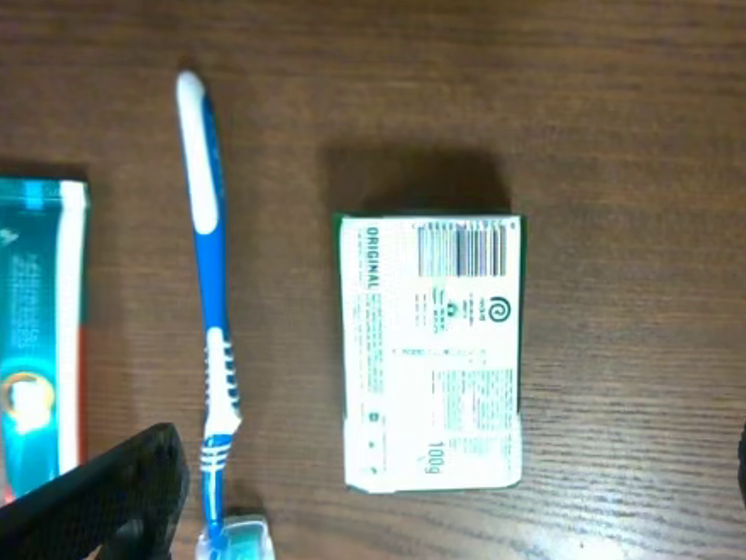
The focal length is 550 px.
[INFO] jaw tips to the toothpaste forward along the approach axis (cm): 7.5
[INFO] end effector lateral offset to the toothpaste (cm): 13.1 left
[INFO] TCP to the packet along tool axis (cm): 6.6
